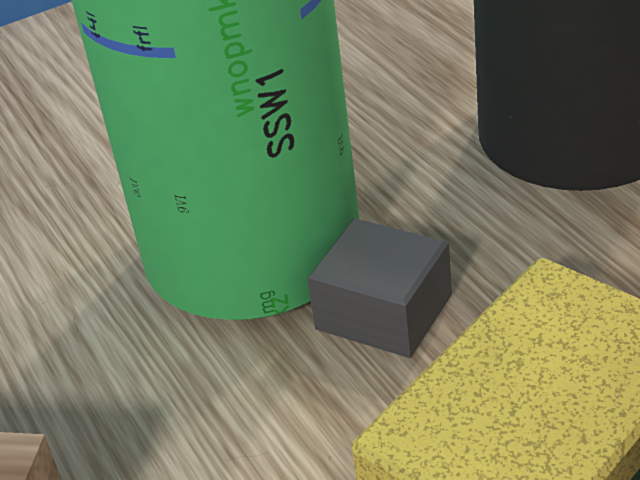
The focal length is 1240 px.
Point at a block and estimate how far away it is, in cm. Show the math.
Location: (381, 286)
Opposite edges: (317, 266), (444, 305)
Size in pixels = √((444 − 317)² + (305 − 266)²) = 133 px
Real size ≈ 4.4 cm
Distance = focal length × real size ÷ size in pixels = 1240 × 4.4 ÷ 133 = 41.0 cm
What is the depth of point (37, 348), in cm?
41.4
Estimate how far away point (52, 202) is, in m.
0.475
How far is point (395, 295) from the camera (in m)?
0.377
